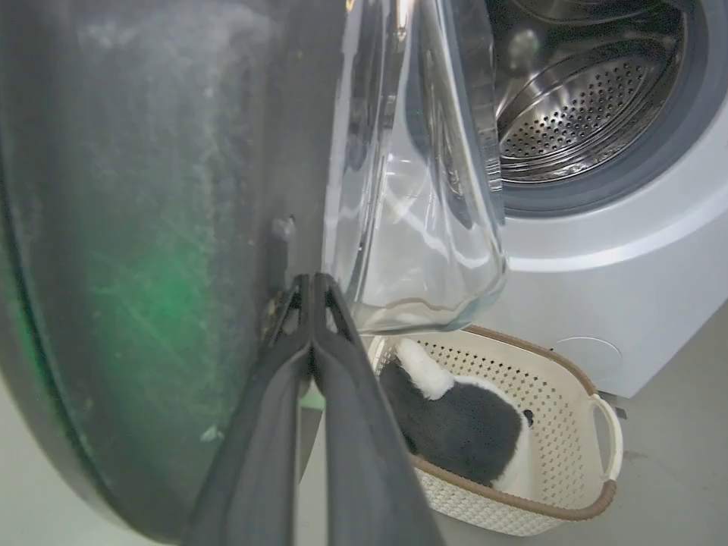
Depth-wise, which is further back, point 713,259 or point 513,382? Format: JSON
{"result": "point 513,382"}

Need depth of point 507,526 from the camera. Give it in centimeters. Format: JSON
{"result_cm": 44.7}

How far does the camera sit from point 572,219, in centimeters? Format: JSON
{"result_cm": 52.2}

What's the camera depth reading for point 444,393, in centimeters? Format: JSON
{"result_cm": 52.7}

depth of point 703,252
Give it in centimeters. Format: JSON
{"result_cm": 48.6}

